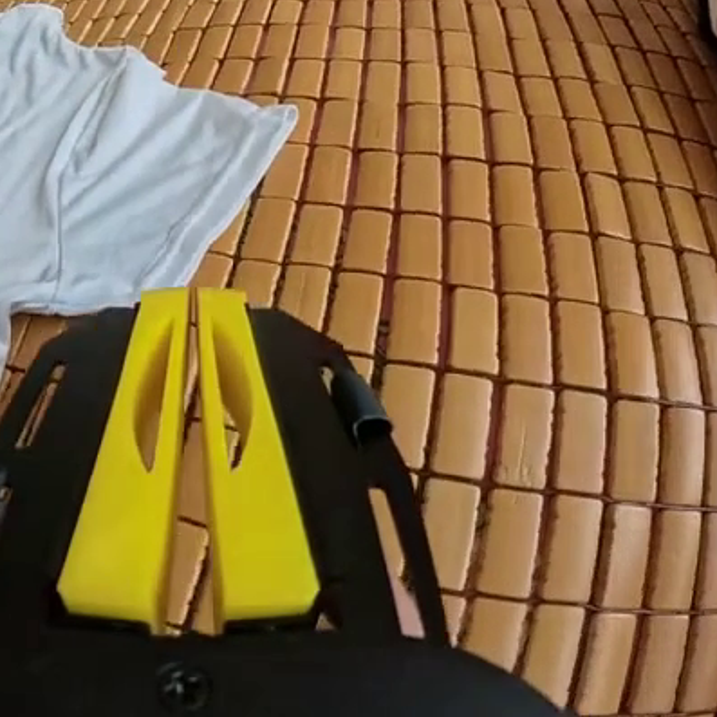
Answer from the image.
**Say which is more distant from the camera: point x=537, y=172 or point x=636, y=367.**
Point x=537, y=172

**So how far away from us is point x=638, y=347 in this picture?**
Approx. 216 mm

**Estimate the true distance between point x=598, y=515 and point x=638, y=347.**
Approx. 73 mm

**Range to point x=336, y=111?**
Approx. 275 mm

